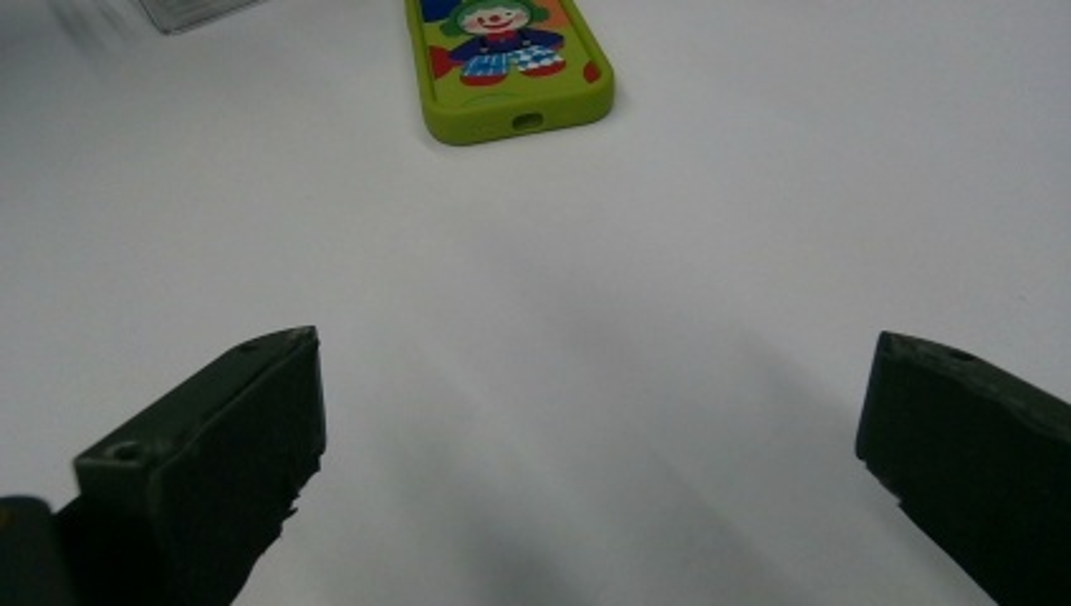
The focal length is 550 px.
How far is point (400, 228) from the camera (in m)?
0.185
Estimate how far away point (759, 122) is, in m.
0.208
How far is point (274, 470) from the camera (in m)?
0.073
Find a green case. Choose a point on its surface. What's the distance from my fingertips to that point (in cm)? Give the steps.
Where the fingertips would meet: pixel (578, 335), depth ≈ 11.2 cm
Green case: pixel (514, 71), depth ≈ 21.7 cm
Ahead = object depth - fingertip depth = 21.7 - 11.2 = 10.5 cm
Right of the fingertips ≈ -1.7 cm
Down from the fingertips ≈ -9.8 cm
Total distance = sqrt(ahead^2 + right^2 + down^2) = sqrt(10.5^2 + (-1.7)^2 + (-9.8)^2) = 14.5 cm
